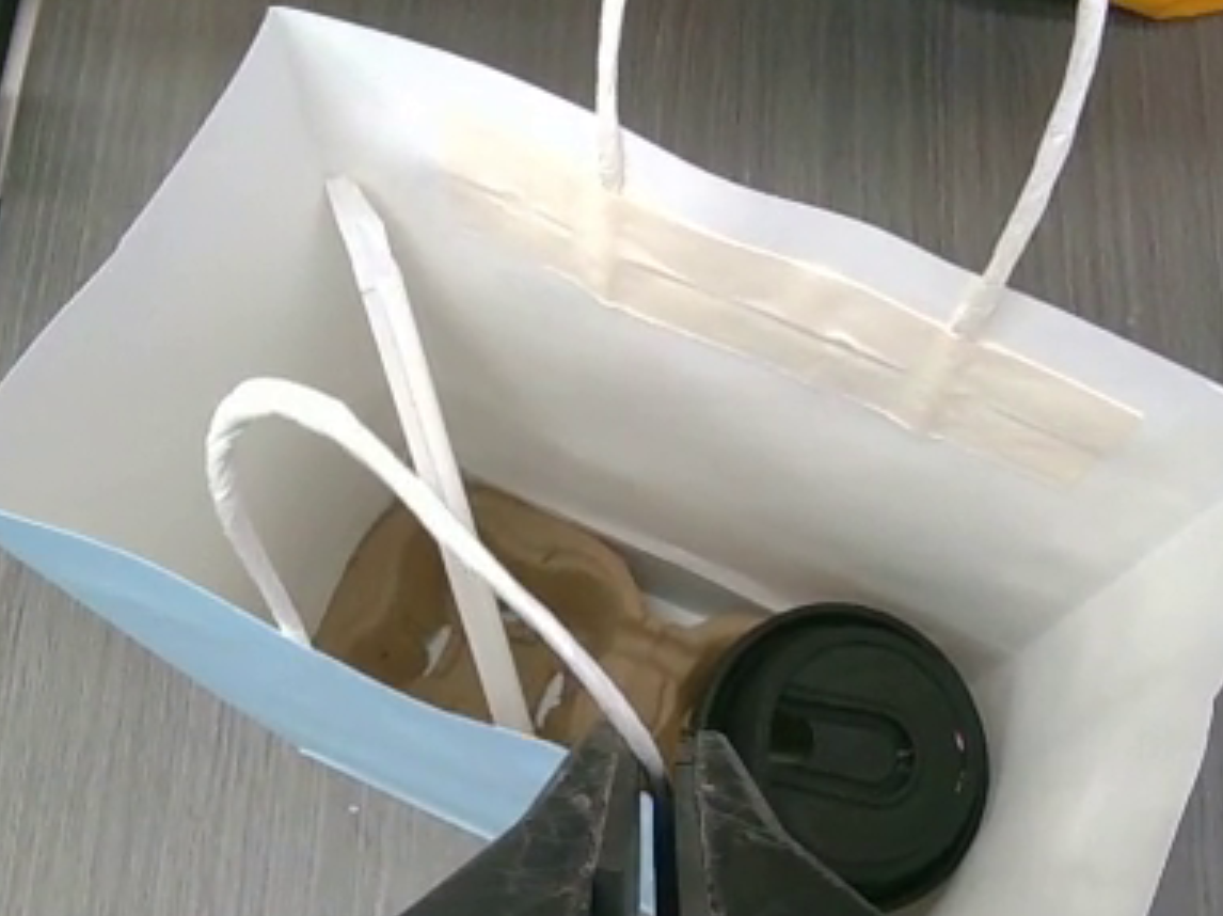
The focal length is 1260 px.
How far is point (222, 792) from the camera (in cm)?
45.8
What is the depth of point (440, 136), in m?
0.247
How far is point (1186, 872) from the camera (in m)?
0.473
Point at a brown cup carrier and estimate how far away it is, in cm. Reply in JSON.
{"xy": [388, 626], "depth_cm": 43.7}
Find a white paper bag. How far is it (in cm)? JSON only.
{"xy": [693, 363], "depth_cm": 28.9}
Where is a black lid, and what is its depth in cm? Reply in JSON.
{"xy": [850, 722], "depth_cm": 34.8}
